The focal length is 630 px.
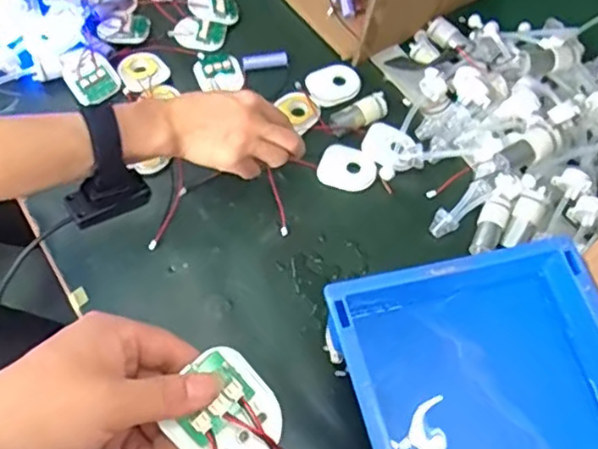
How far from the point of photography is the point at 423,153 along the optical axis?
2.101ft

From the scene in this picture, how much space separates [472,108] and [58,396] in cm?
53.3

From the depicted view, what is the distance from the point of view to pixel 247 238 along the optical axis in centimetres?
61.0

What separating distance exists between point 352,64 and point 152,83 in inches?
8.78

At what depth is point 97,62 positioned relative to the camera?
2.222 feet

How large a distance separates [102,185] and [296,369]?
23.2 cm

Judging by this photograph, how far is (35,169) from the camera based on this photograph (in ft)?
1.63

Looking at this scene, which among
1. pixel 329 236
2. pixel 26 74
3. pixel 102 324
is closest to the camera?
pixel 102 324

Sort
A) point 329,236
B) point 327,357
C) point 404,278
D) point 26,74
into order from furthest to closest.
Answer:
1. point 26,74
2. point 329,236
3. point 327,357
4. point 404,278

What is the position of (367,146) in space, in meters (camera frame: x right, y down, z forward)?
(0.071, -0.081, 0.657)

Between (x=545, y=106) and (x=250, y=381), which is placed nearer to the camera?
(x=250, y=381)

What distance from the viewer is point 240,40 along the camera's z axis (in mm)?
739

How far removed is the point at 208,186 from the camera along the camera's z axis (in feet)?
2.09

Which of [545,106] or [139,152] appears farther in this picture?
[545,106]

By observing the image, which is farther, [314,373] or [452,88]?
[452,88]

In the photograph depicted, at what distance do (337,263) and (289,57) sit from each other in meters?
0.26

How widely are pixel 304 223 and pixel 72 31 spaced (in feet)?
1.15

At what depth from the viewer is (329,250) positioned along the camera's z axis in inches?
24.01

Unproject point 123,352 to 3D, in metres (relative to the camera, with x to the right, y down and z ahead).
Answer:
(-0.080, 0.058, 0.286)

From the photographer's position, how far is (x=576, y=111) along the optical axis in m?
0.63

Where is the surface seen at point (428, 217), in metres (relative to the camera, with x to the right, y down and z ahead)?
(0.130, -0.007, 0.633)

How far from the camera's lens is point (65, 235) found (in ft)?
2.00

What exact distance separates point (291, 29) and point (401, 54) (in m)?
0.13
